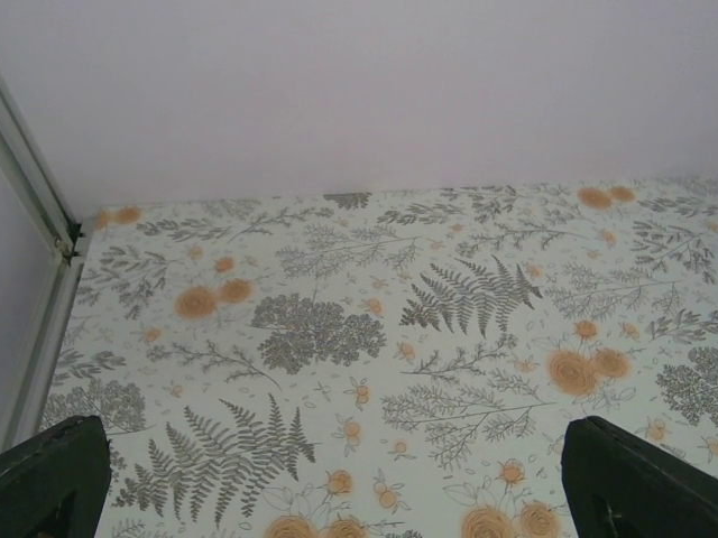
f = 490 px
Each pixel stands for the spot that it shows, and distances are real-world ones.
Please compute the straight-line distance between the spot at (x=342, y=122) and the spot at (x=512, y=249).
approx. 0.235 m
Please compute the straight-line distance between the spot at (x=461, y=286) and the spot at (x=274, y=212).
approx. 0.229 m
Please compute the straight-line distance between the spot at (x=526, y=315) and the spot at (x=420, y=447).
approx. 0.182 m
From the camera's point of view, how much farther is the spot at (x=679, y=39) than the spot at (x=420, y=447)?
approx. 0.109 m
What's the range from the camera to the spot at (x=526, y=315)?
approx. 0.499 m
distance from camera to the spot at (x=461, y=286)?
approx. 0.517 m
